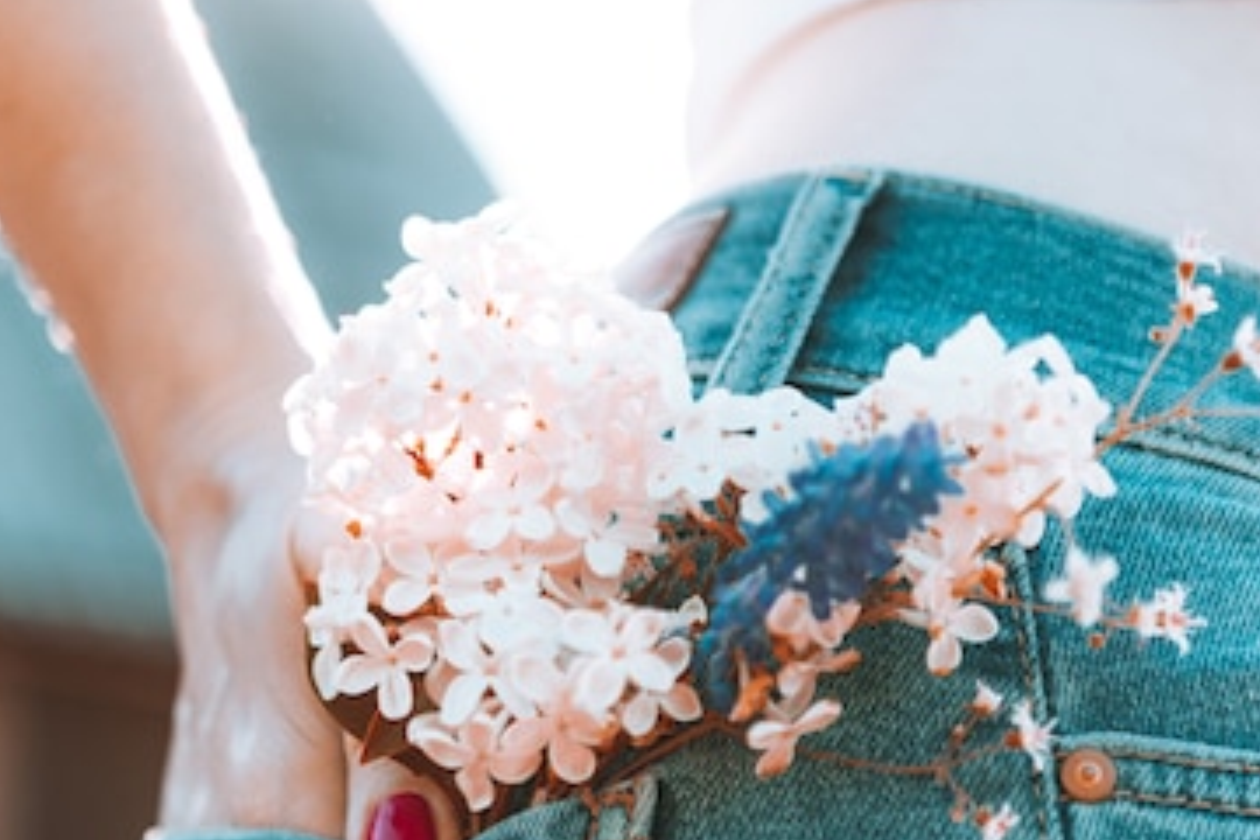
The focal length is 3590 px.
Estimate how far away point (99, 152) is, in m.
0.774
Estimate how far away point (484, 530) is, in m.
0.646
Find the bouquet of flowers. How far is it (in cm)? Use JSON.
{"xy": [673, 523], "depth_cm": 66.3}
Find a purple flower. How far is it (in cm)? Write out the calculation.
Position in the image: (817, 547)
Opposite edges: (698, 673), (932, 428)
Span in pixels = √((932 − 698)² + (673 − 428)²) = 339 px
Actual span ≈ 5.8 cm
Distance = focal length × actual span ÷ span in pixels = 3590 × 5.8 ÷ 339 = 61.4 cm
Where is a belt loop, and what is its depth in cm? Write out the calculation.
Position in the image: (792, 281)
Opposite edges: (736, 390), (848, 176)
Span in pixels = √((848 − 736)² + (390 − 176)²) = 242 px
Actual span ≈ 4.7 cm
Distance = focal length × actual span ÷ span in pixels = 3590 × 4.7 ÷ 242 = 69.7 cm
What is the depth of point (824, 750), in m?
0.638
